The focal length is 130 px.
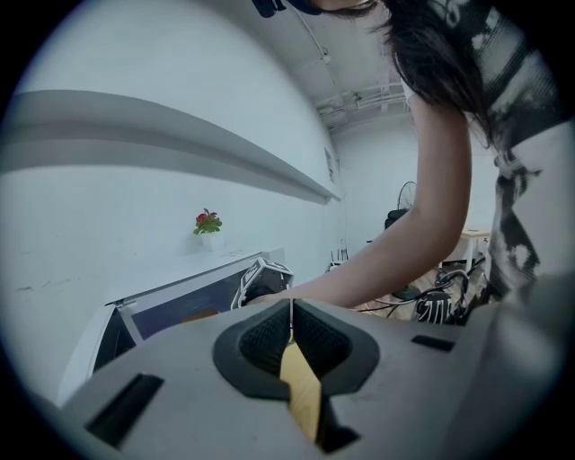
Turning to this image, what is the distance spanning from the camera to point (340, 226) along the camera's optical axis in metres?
2.61

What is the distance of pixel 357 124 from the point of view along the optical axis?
2.41m

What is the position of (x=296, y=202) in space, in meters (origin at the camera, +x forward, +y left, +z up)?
(1.302, -0.081, 0.266)

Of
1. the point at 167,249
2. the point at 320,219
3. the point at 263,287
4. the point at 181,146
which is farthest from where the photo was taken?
the point at 320,219

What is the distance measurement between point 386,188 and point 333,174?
109.1 centimetres

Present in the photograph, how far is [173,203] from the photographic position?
428 millimetres

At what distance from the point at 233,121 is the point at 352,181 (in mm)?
2654

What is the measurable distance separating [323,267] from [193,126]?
193.0 cm

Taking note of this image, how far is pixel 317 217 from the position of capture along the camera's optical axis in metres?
1.75

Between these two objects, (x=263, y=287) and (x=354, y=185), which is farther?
(x=354, y=185)

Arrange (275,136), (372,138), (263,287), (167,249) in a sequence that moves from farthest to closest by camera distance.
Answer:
1. (372,138)
2. (275,136)
3. (167,249)
4. (263,287)

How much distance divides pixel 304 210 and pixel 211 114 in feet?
3.82

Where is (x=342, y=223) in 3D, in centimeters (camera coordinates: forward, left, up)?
(266.3, -110.7, 13.4)

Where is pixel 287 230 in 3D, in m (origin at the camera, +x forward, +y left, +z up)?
(1.117, 0.013, -0.006)

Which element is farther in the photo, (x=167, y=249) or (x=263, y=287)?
(x=167, y=249)

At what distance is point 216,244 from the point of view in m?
0.46

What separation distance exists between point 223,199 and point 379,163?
2.93m

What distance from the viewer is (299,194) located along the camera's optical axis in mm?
1366

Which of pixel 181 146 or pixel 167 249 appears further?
pixel 181 146

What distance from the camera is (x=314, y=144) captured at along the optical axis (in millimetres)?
1524

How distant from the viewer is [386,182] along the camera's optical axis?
220.9 cm

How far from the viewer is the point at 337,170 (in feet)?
8.46

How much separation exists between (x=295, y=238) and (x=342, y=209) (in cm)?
187.1
